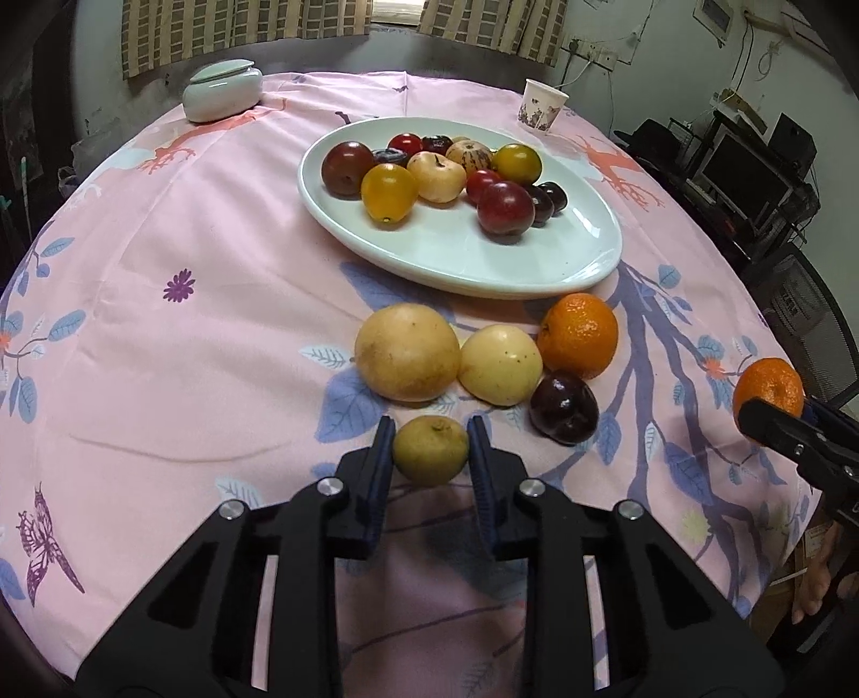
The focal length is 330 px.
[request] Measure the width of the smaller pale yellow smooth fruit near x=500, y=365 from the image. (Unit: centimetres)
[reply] 3.8 cm
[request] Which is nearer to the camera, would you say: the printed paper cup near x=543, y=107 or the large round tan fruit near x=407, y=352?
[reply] the large round tan fruit
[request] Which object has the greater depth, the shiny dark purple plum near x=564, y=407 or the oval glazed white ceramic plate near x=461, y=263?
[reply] the oval glazed white ceramic plate
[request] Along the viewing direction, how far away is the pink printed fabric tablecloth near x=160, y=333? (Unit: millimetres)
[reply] 141 mm
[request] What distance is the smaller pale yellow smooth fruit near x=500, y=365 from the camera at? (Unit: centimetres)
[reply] 13.6 cm
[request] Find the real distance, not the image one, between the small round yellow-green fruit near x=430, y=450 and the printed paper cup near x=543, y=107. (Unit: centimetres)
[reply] 51.3 cm
